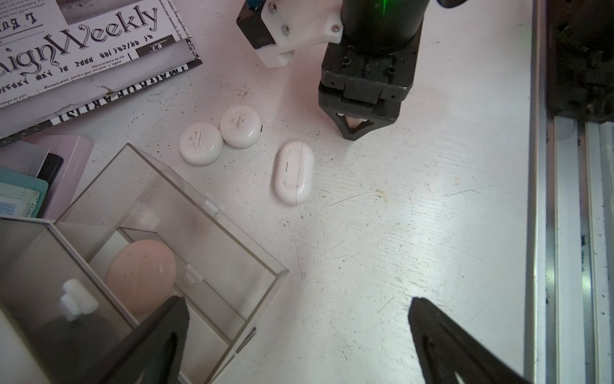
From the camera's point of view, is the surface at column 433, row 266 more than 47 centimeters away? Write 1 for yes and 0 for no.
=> 0
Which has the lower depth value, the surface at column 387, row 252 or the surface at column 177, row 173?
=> the surface at column 387, row 252
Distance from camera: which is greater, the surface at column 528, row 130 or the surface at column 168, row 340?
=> the surface at column 528, row 130
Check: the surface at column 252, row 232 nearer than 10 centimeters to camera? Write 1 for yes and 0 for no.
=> 0
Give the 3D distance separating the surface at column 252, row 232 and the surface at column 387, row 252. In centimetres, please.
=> 14 centimeters
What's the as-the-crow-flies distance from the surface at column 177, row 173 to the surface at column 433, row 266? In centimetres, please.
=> 30 centimeters
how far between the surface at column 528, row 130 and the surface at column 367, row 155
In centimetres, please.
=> 18 centimeters
